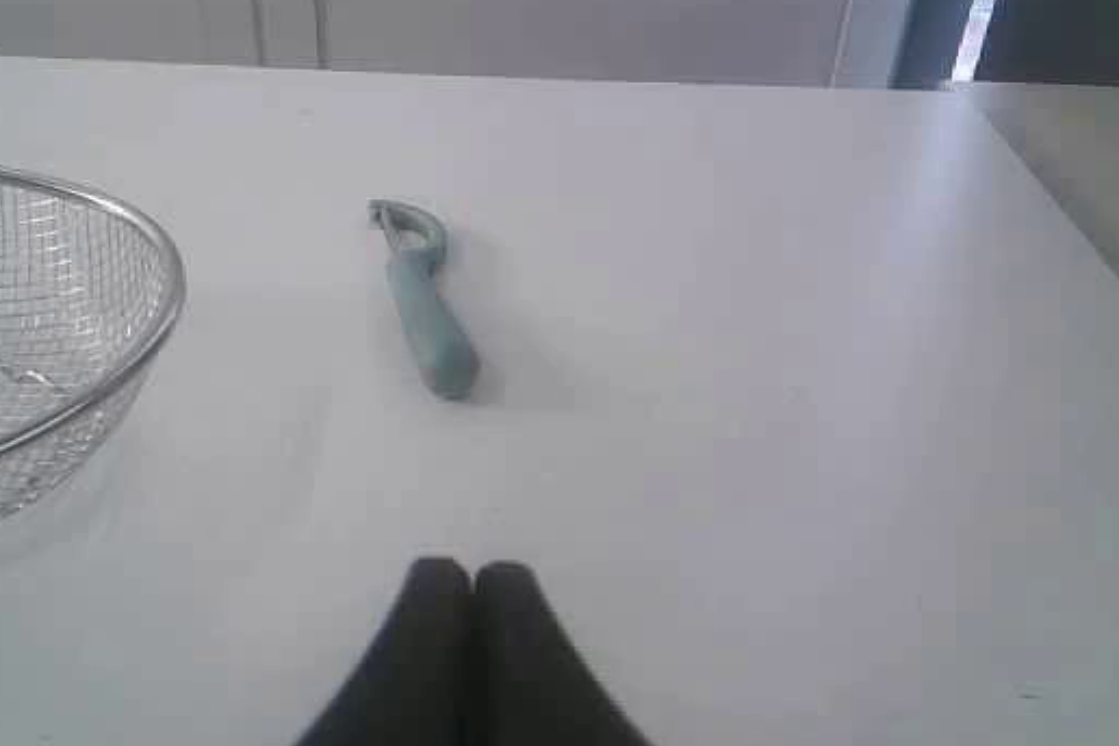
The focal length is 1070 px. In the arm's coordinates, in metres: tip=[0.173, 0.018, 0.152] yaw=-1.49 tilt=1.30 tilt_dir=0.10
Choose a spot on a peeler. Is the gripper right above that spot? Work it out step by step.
Peeler: pixel (426, 306)
Where the gripper would land: below the picture
Error right in the picture ≈ -0.023 m
Error up in the picture ≈ 0.299 m
Picture right, in the arm's axes = (cos(yaw), sin(yaw)) = (cos(-1.49), sin(-1.49)) = (0.081, -0.997)
Picture up, in the arm's axes = (-sin(yaw), cos(yaw)) = (0.997, 0.081)
Move = error right × picture right + error up × picture up = -0.023 × (0.081, -0.997) + 0.299 × (0.997, 0.081) = (0.296, 0.047) m
Target = tip + move = (0.173, 0.018) + (0.296, 0.047) = (0.469, 0.065) m
Length of the move = √(0.296² + 0.047²) = 0.300 m
Lined up (within 0.02 m)? 0.300 ≥ 0.02, so no
